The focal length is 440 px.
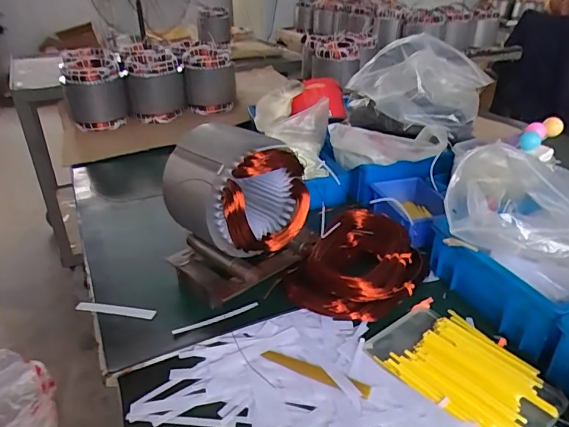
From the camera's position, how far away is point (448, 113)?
0.788m

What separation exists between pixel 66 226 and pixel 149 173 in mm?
986

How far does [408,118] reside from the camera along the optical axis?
2.603 feet

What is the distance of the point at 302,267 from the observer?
0.590 metres

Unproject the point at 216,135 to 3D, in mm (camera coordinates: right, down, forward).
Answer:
(-85, -98, 557)

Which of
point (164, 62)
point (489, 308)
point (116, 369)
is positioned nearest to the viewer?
point (116, 369)

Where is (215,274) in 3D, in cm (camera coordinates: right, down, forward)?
(-9.1, 8.0, 58.2)

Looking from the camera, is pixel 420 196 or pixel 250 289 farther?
pixel 420 196

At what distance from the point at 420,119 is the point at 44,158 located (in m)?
1.496

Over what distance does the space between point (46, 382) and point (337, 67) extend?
4.340 ft

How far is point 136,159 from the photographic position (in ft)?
3.457

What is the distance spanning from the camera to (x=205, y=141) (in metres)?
0.557

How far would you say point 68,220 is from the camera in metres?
1.866

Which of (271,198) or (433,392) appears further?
(271,198)

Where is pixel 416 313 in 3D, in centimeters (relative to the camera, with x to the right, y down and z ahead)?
(16.9, 12.7, 56.7)

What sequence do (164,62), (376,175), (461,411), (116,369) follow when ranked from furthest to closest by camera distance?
1. (164,62)
2. (376,175)
3. (116,369)
4. (461,411)

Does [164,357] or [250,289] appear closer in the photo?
[164,357]

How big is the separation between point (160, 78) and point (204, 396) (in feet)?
3.097

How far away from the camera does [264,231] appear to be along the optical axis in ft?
1.934

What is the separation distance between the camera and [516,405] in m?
0.443

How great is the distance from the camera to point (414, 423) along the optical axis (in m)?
0.429

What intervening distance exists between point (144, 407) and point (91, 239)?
39.7 centimetres

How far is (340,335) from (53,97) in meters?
1.243
